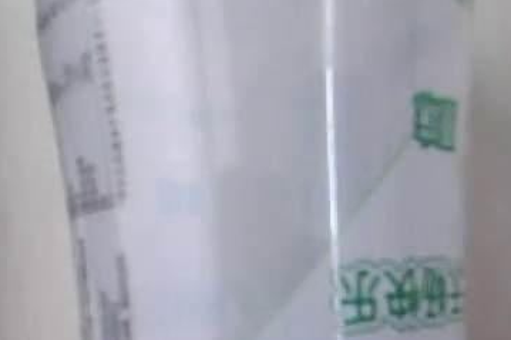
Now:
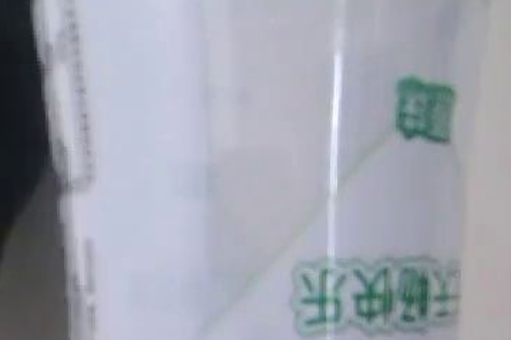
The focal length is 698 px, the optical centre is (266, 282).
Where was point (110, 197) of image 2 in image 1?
moved
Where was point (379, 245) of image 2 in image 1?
moved
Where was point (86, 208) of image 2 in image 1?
moved
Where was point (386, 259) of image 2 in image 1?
moved
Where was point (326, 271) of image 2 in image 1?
moved
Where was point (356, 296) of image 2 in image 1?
moved
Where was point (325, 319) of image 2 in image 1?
moved
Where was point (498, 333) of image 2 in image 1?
[503, 205]
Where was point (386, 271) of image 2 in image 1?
moved
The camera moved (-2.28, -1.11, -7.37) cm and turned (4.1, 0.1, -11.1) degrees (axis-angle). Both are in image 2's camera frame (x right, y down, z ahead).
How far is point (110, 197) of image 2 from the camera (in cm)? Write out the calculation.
In image 1: it moved, so can't triangulate
Depth ≈ 8.2 cm
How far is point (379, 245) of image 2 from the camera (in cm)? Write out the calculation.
In image 1: it moved, so can't triangulate
Depth ≈ 7.9 cm
